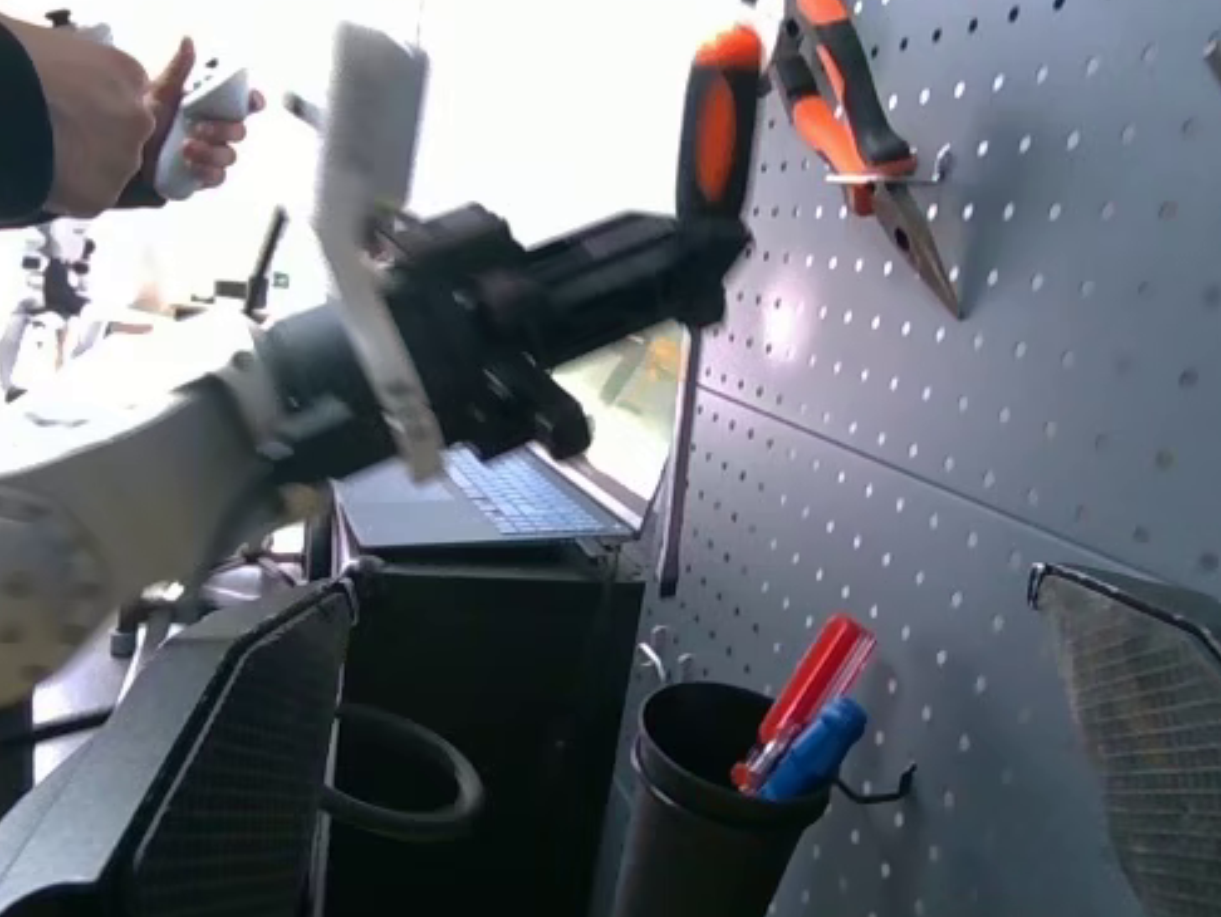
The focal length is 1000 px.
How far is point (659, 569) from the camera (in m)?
0.64
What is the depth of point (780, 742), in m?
0.40
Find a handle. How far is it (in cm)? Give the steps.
Position in the image: (719, 106)
Edge pixels: (709, 215), (729, 30)
Apparent size = √((729 − 709)² + (215 − 30)²) = 186 px
Real size ≈ 4.7 cm
Depth = focal length × real size / apparent size = 1000 × 4.7 / 186 = 25.3 cm
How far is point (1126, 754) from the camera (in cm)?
8.8
